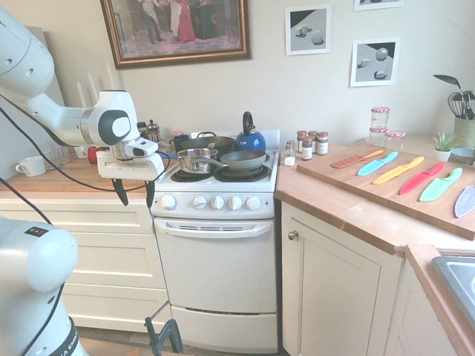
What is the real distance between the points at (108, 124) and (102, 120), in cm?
1.6
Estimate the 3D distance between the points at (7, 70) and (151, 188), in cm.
47.1
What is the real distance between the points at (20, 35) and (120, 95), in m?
0.30
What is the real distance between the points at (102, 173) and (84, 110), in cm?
23.2
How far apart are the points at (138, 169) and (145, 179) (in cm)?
3.5
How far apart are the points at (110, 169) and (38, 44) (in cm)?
42.5
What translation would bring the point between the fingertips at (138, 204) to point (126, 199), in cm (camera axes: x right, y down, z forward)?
-3.9, -1.4, 0.4
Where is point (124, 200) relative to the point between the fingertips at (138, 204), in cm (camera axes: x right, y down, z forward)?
-4.2, -1.2, -0.7
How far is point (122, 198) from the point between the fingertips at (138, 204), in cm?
5.2
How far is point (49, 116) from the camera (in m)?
0.66
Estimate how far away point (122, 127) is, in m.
0.72
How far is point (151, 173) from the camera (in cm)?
83.0
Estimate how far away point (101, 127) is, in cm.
67.2
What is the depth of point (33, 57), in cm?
47.3
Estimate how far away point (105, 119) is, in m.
0.68
